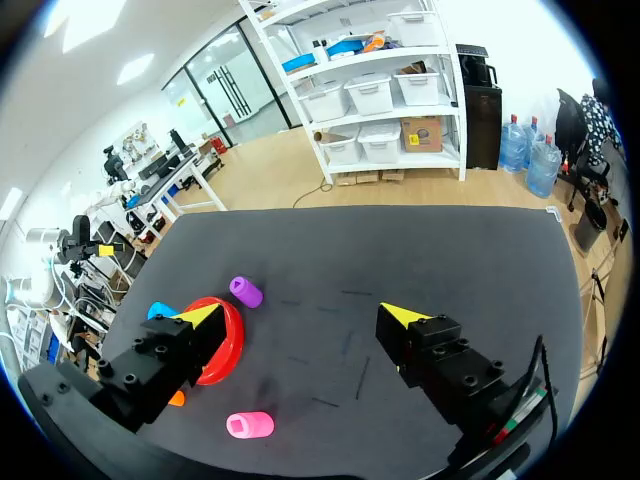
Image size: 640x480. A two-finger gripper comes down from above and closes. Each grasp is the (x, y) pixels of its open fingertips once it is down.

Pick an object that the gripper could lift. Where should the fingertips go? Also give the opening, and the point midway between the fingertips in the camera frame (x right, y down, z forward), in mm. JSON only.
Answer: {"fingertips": [[238, 306], [258, 281]], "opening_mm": 55, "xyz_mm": [-100, 101, 336]}

